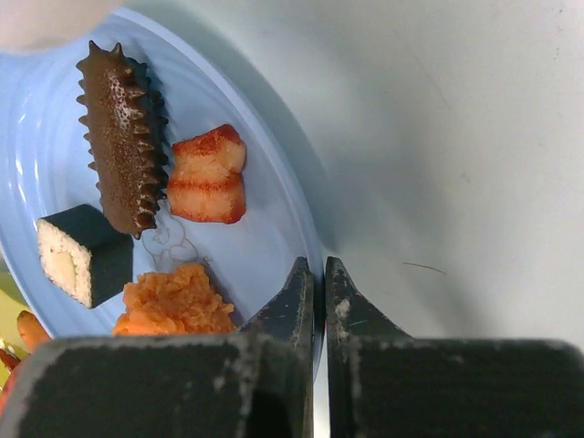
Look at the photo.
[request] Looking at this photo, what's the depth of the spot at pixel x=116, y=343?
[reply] Approx. 1.4 in
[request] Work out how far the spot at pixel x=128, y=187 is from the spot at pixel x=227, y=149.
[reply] Approx. 1.9 in
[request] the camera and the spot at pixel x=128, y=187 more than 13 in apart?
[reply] No
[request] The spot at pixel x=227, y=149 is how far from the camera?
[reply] Approx. 5.6 in
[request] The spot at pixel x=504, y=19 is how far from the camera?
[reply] Approx. 3.9 in
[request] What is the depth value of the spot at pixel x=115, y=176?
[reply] Approx. 6.4 in
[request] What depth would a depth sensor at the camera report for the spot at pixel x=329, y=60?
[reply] Approx. 5.0 in
